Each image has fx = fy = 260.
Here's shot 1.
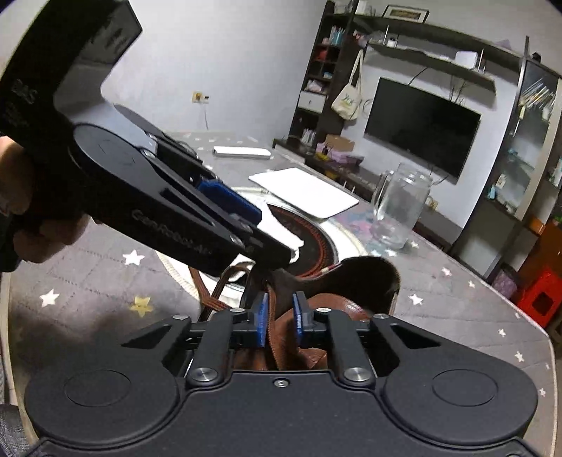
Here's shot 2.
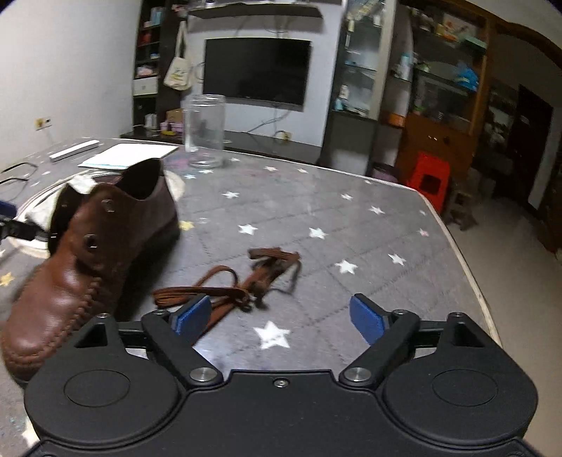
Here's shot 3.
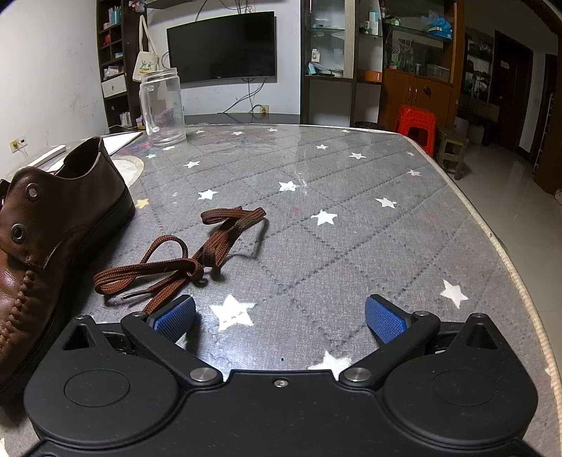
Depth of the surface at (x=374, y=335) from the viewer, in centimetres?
14 cm.
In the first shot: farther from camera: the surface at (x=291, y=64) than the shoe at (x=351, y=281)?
Yes.
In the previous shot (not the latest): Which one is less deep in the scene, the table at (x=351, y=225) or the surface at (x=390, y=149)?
The table at (x=351, y=225).
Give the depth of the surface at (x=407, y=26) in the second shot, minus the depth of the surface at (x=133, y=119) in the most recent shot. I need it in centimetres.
-64 cm.
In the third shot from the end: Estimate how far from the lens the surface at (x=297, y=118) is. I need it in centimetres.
258 cm.
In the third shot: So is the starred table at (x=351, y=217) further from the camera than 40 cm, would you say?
No.
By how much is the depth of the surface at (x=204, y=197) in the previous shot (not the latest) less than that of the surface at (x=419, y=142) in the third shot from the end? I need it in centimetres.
159 cm.
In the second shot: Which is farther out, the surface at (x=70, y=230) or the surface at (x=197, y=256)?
The surface at (x=197, y=256).
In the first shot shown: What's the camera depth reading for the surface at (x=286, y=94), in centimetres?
234 cm.
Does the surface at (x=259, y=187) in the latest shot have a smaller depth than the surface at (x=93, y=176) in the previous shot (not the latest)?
Yes.
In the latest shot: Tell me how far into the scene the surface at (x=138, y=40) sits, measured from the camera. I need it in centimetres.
168 cm.
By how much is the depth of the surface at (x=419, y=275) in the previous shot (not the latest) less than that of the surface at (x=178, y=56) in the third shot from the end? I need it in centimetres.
123 cm.
